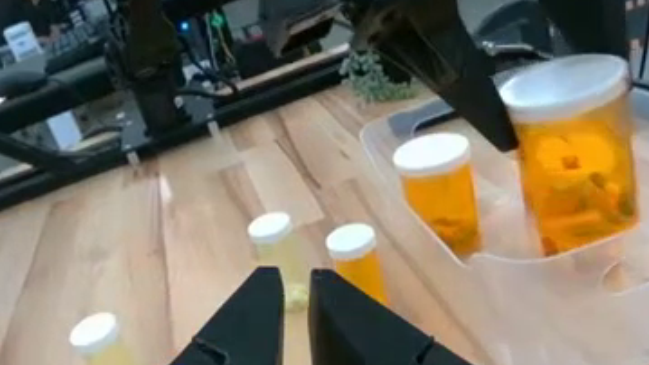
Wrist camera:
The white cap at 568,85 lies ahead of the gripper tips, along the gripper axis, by 138 mm.
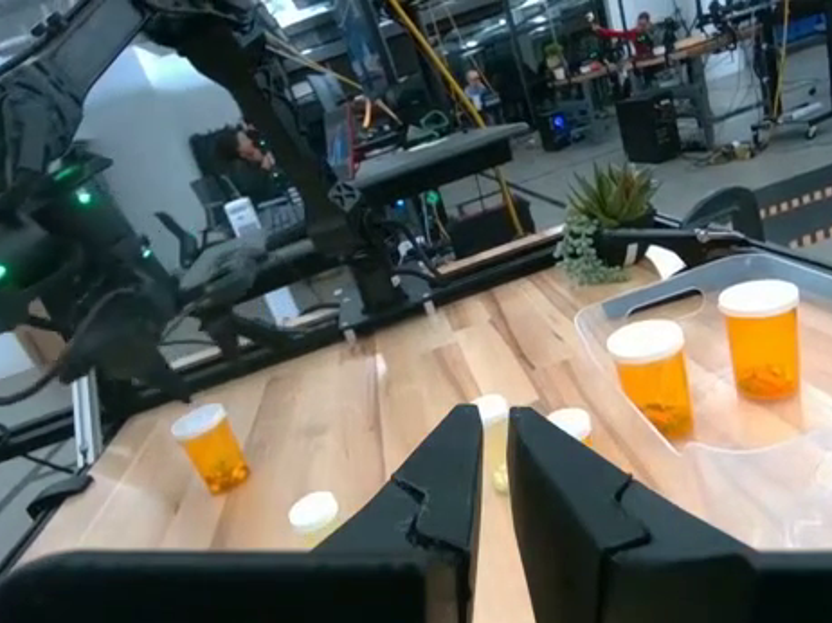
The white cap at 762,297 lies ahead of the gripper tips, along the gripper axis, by 258 mm.
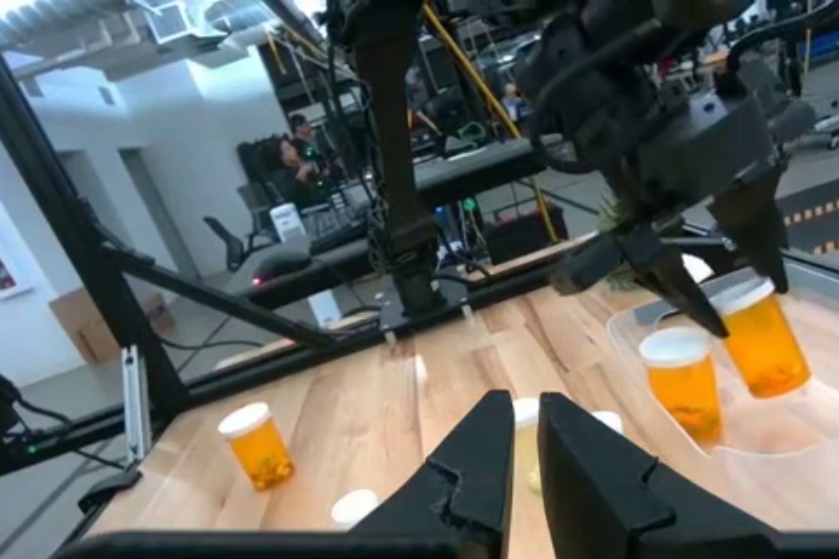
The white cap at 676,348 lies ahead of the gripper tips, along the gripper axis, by 234 mm.
